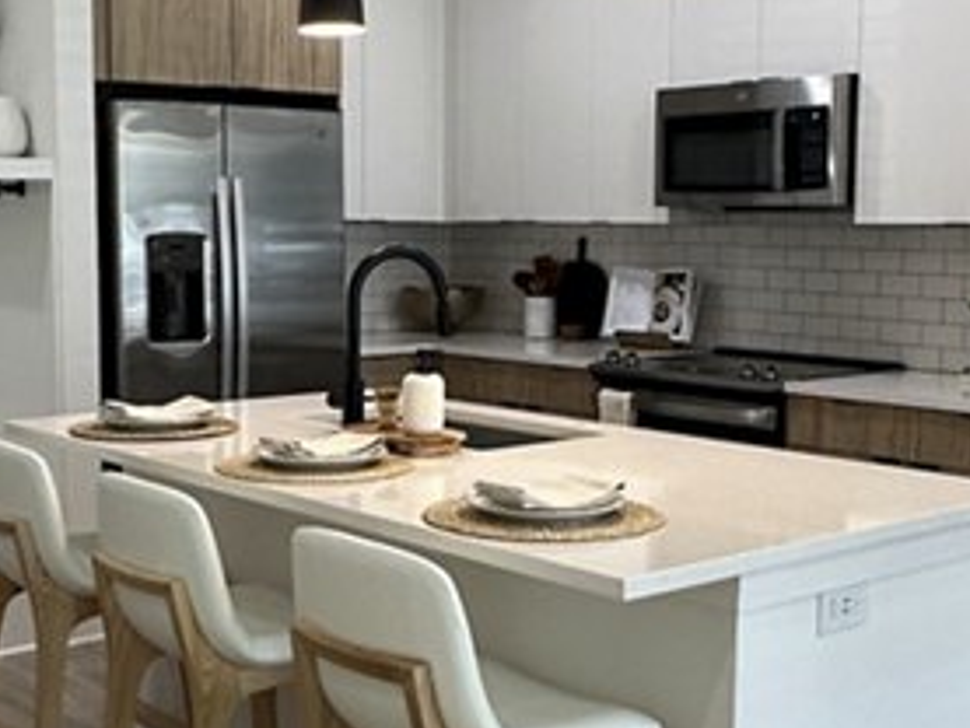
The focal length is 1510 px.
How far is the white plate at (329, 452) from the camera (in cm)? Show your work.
Endpoints: (253, 460), (388, 449)
Actual size ~ 25.8 cm
Apparent size = sqrt((388 - 253)**2 + (460 - 449)**2) = 135 px
Depth = focal length * actual size / apparent size = 1510 * 25.8 / 135 = 288.6 cm
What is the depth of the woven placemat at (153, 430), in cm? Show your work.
Endpoints: (69, 430), (237, 425)
Actual size ~ 37.0 cm
Apparent size = sqrt((237 - 69)**2 + (430 - 425)**2) = 168 px
Depth = focal length * actual size / apparent size = 1510 * 37.0 / 168 = 332.6 cm
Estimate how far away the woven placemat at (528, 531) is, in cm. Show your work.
Endpoints: (423, 522), (663, 523)
Actual size ~ 37.0 cm
Apparent size = sqrt((663 - 423)**2 + (523 - 522)**2) = 240 px
Depth = focal length * actual size / apparent size = 1510 * 37.0 / 240 = 232.8 cm
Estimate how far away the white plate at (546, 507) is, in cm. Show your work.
Endpoints: (465, 501), (625, 508)
Actual size ~ 25.0 cm
Apparent size = sqrt((625 - 465)**2 + (508 - 501)**2) = 160 px
Depth = focal length * actual size / apparent size = 1510 * 25.0 / 160 = 235.9 cm
